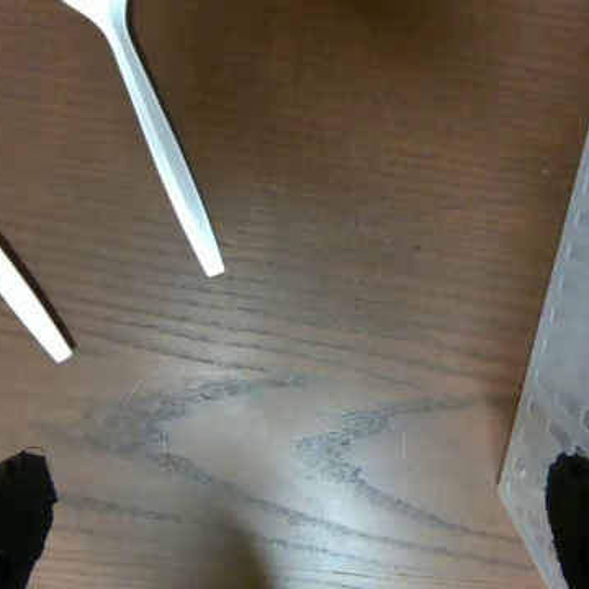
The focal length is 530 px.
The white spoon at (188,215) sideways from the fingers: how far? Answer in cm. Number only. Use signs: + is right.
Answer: -4
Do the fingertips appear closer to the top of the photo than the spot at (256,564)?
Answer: yes
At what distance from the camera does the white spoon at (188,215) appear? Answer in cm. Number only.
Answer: 22
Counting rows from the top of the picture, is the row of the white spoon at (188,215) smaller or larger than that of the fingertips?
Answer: smaller
